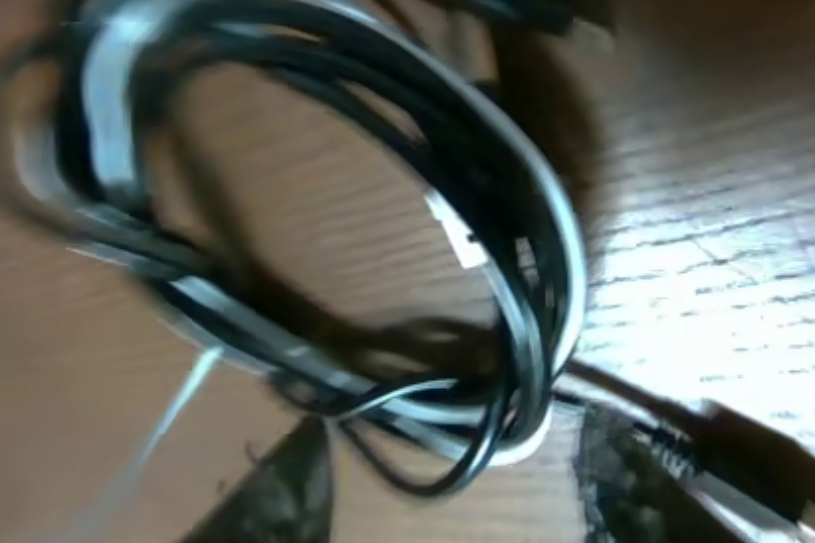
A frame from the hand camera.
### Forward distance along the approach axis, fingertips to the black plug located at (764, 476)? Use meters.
0.034

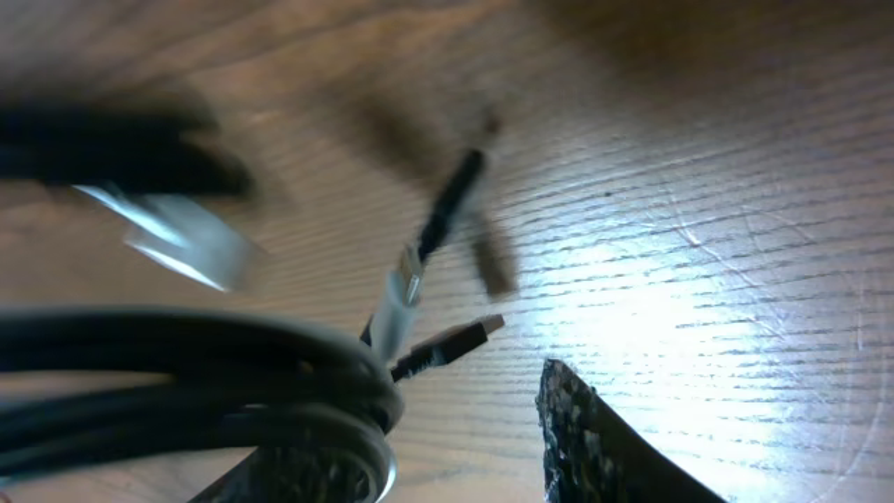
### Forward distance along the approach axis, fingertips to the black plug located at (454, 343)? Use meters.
0.081

